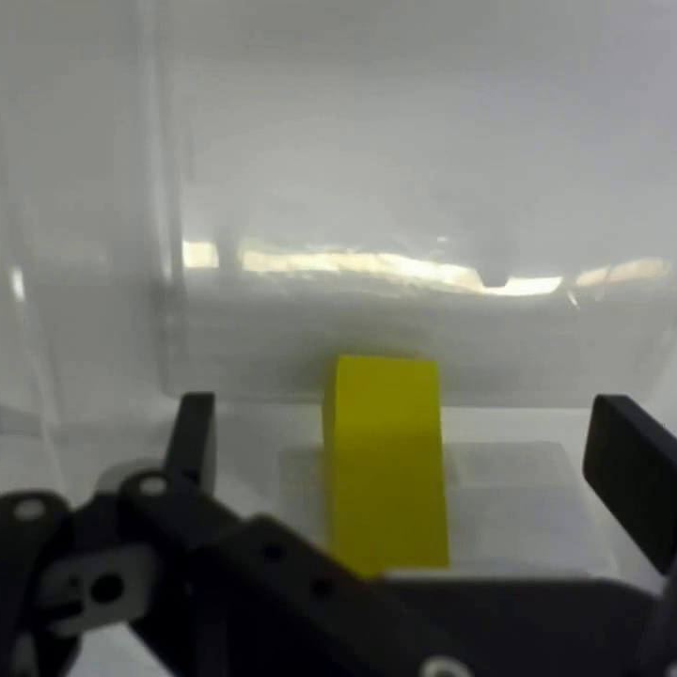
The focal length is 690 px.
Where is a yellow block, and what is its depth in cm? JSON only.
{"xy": [386, 460], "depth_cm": 16.7}
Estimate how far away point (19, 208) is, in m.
0.165
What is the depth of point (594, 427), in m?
0.156
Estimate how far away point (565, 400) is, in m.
0.208
